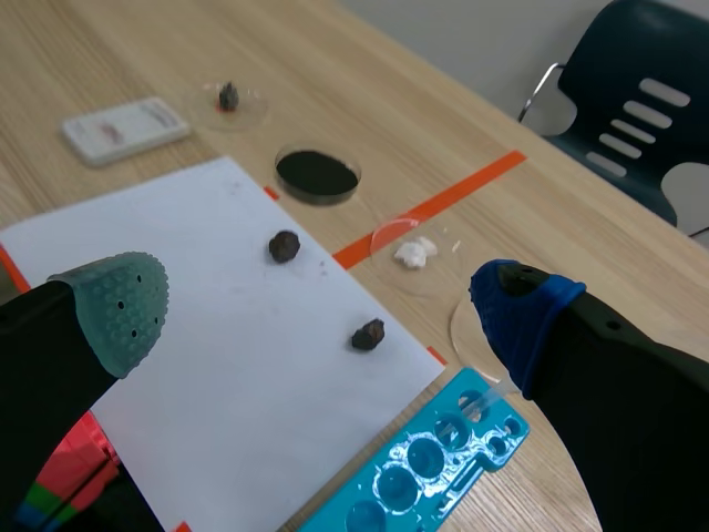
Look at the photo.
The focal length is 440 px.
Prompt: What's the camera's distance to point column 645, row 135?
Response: Depth: 41.4 in.

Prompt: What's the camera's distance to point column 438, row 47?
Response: Depth: 46.8 in.

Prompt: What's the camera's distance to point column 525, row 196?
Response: Depth: 19.9 in.

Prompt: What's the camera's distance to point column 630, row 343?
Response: Depth: 2.8 in.

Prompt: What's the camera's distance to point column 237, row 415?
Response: Depth: 11.3 in.

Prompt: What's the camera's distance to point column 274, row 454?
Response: Depth: 10.9 in.

